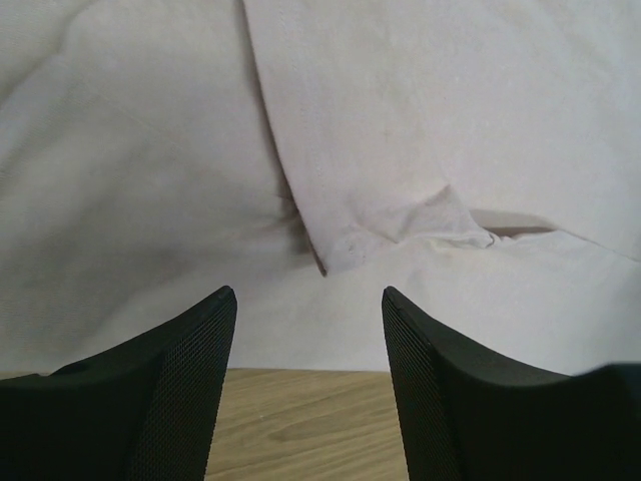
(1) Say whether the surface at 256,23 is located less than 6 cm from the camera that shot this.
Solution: No
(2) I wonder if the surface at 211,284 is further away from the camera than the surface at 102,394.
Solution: Yes
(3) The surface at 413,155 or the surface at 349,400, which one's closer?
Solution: I'd say the surface at 413,155.
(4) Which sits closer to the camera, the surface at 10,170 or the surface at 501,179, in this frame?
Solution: The closer one is the surface at 10,170.
